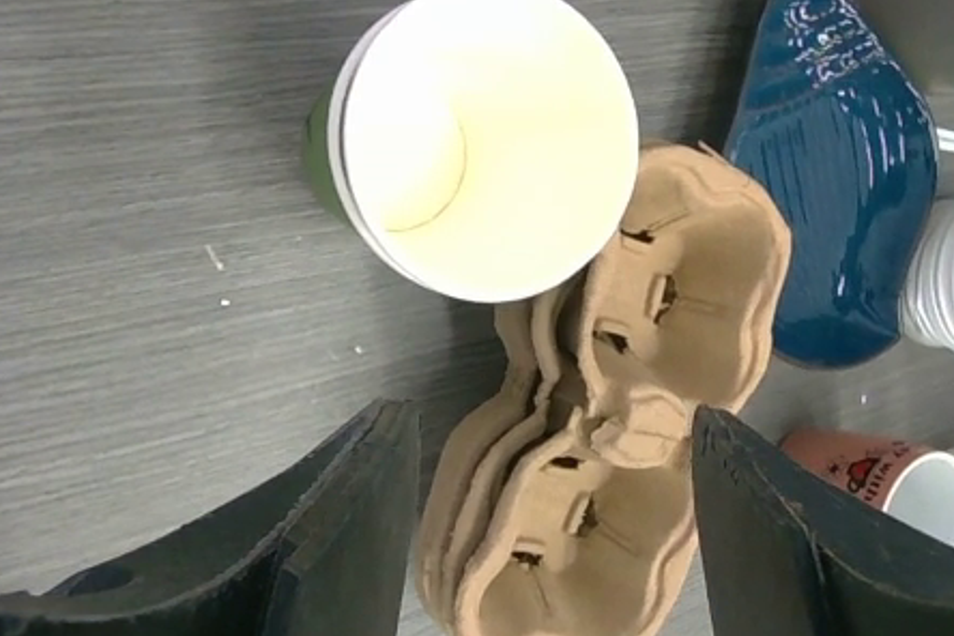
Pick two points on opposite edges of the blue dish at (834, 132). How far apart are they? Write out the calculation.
Physical span ≈ 17.1 cm
Edges: (784, 355), (866, 26)
Apparent span = √((866 − 784)² + (355 − 26)²) = 339 px
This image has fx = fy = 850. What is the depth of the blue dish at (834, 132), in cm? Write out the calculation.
Depth = focal length × physical span ÷ apparent span = 850 × 17.1 ÷ 339 = 42.9 cm
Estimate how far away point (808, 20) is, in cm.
40.6
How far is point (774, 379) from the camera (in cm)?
46.6
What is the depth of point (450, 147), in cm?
33.5
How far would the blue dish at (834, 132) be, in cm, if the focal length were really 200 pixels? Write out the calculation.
Depth = focal length × physical span ÷ apparent span = 200 × 17.1 ÷ 339 = 10.1 cm
